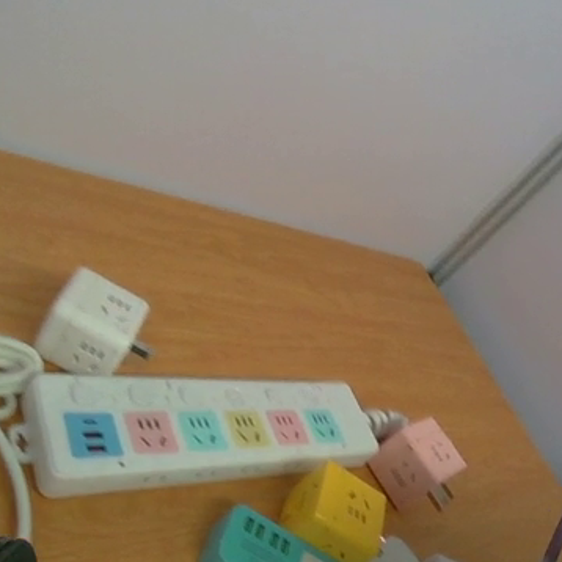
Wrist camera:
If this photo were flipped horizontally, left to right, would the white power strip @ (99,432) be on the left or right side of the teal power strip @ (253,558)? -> right
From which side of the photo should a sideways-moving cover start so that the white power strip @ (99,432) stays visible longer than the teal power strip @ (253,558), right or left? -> right
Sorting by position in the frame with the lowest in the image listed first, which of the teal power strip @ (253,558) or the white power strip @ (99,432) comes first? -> the teal power strip
